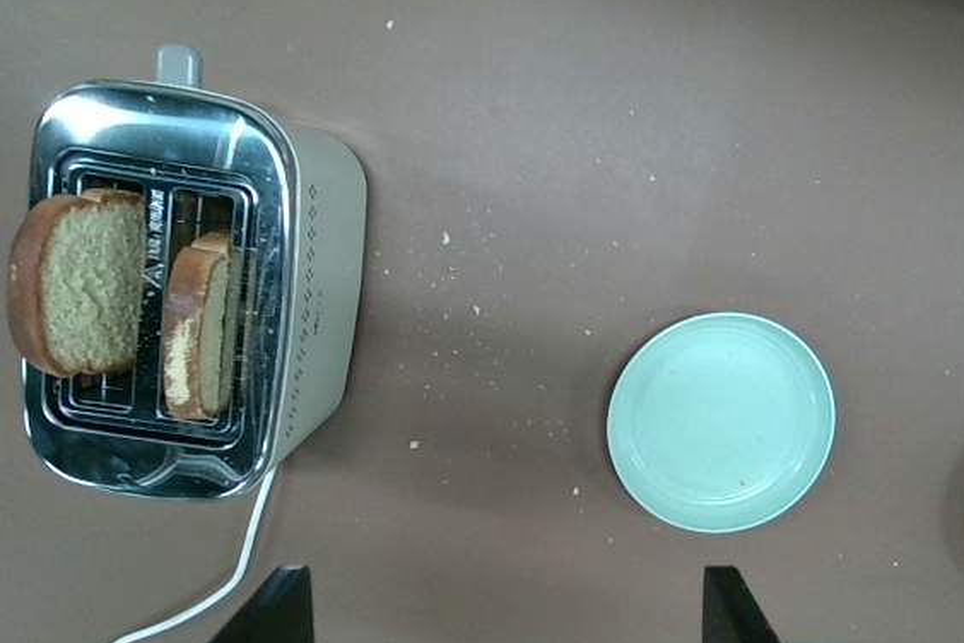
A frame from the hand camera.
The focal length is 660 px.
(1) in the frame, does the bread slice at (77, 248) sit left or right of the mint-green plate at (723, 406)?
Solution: Left.
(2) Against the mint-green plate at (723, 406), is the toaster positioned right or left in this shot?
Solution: Left.
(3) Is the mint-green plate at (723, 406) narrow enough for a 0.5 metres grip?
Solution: Yes.
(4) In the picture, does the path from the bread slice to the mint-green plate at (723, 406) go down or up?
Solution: Down.
